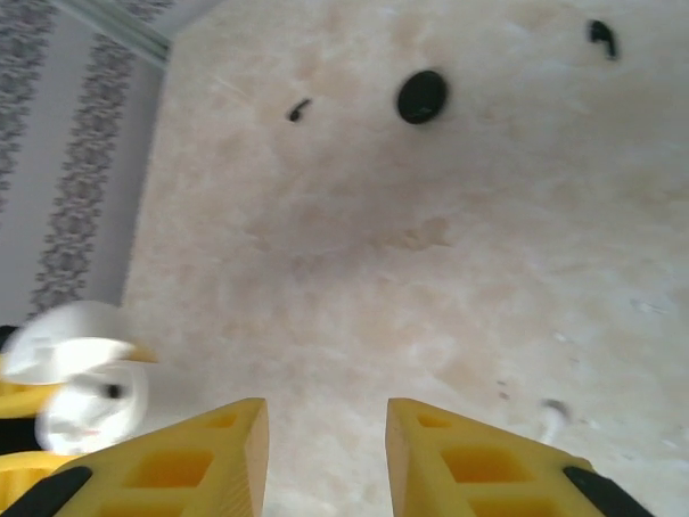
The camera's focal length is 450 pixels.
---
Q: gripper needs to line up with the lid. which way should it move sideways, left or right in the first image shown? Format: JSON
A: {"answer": "left"}
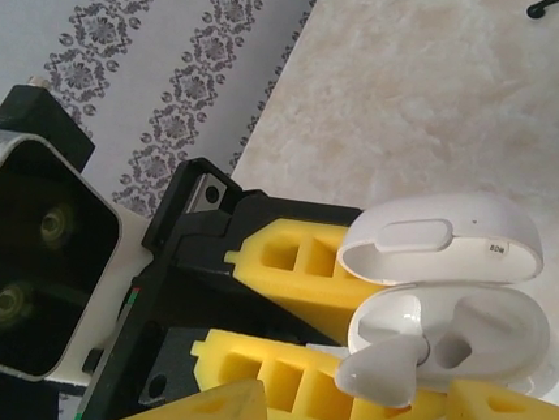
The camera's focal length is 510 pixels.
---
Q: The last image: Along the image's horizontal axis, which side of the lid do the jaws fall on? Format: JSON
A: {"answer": "left"}
